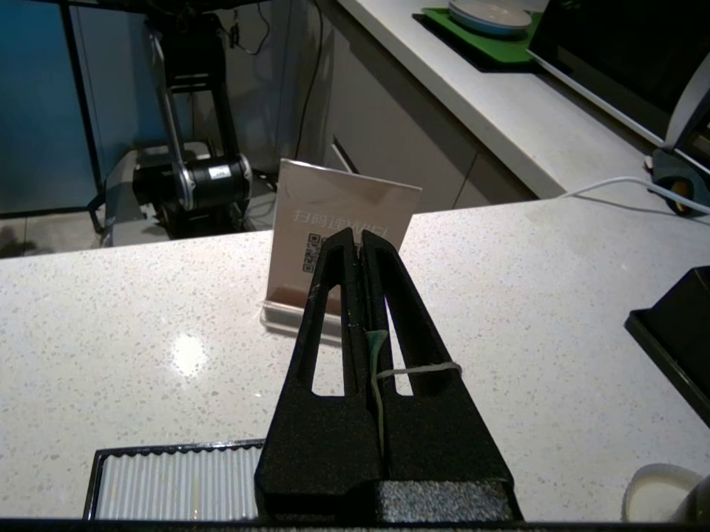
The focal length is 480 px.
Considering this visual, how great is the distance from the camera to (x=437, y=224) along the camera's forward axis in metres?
0.591

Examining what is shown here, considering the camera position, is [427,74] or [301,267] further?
[427,74]

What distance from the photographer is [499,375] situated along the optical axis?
44.8 centimetres

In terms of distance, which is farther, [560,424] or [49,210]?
[49,210]

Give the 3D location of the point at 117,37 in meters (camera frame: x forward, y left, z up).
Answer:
(1.391, 0.710, 0.688)

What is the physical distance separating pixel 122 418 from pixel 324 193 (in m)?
0.225

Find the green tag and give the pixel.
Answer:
(376, 340)

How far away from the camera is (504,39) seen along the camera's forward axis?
1.078 meters

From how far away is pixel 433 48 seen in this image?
1.026m

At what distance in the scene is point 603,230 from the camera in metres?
0.653

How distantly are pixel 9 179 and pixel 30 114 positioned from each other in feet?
0.833

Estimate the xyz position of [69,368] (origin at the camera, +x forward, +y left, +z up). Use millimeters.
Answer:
(357, 223, -80)

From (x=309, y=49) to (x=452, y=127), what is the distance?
809 mm

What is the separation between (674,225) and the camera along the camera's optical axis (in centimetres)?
69.4

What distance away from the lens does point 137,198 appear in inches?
54.66

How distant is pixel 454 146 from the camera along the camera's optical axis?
3.128 feet

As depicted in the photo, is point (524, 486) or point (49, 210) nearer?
point (524, 486)

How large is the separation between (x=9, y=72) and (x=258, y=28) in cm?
74.8
